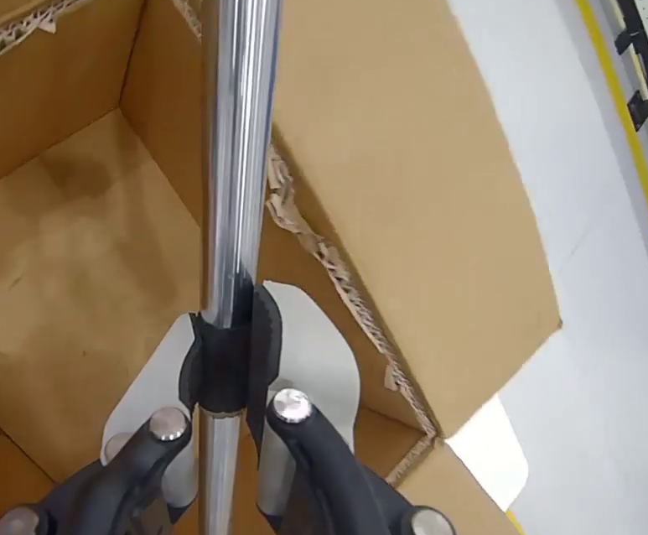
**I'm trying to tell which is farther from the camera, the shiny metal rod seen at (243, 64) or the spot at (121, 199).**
the spot at (121, 199)

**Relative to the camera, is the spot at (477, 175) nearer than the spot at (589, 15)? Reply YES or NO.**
YES

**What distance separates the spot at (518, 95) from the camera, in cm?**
159.6cm, roughly.

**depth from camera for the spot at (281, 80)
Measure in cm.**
Approximately 18.6cm.

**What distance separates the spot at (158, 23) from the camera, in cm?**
The camera is 18.2cm from the spot at (158, 23).

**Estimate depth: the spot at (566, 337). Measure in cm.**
About 181.0cm from the camera.

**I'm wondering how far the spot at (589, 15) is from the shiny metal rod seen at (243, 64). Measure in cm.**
Approximately 231.6cm.

